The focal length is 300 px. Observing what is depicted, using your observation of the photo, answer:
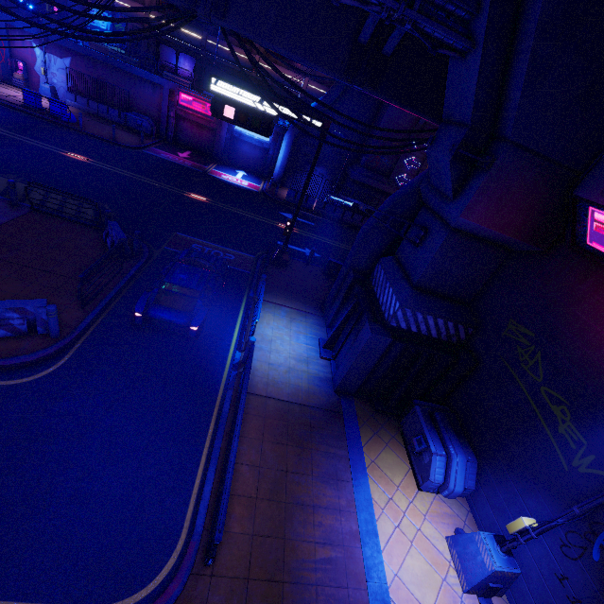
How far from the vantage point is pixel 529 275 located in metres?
8.83

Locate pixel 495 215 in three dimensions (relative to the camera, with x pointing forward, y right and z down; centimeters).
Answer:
(746, 478, -214)

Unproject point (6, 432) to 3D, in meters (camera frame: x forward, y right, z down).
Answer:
(6.47, -6.33, 2.79)

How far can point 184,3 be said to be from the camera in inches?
344

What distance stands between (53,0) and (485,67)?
433 inches

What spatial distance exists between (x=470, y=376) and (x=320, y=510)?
625 cm

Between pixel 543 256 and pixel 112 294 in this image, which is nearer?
pixel 543 256

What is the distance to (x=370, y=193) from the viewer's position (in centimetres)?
2640

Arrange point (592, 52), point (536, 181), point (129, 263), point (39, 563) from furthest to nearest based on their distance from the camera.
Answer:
point (129, 263), point (536, 181), point (592, 52), point (39, 563)

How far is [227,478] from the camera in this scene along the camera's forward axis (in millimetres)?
5901

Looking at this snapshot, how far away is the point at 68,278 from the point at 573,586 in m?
15.5

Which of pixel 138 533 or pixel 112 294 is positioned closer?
pixel 138 533

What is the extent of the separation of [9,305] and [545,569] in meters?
13.9

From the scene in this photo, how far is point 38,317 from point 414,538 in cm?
1125

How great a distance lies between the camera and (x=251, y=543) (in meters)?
6.25

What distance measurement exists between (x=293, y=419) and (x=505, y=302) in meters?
7.43

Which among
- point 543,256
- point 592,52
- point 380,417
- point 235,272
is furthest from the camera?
point 235,272

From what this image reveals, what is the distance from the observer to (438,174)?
8.34 metres

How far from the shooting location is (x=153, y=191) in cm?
1873

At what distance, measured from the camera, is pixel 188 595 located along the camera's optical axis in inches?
211

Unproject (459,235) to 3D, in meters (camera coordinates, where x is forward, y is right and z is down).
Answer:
(8.18, 4.27, -1.79)

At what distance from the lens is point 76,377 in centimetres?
792

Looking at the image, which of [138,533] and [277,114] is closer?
[138,533]
